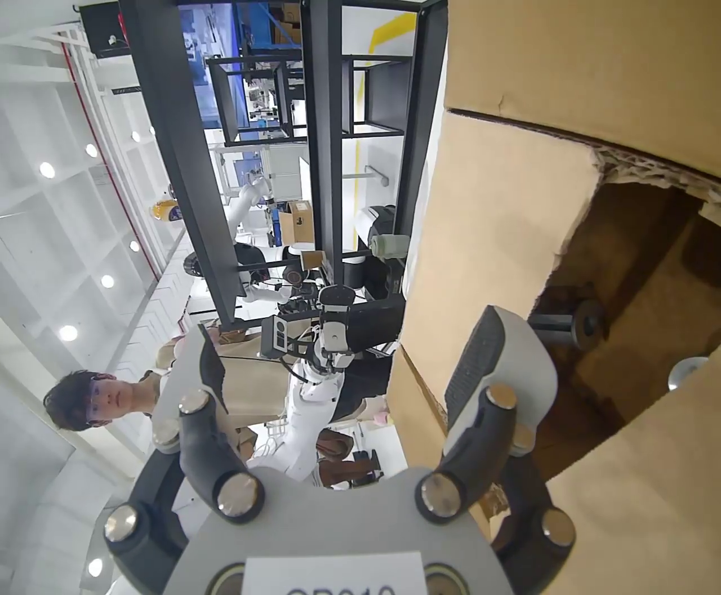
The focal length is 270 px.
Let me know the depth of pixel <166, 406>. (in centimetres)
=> I'd estimate 8.5 centimetres.
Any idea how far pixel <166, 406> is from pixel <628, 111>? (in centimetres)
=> They're about 17.7 centimetres apart.
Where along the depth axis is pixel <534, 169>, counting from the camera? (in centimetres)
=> 12.1 centimetres or so.
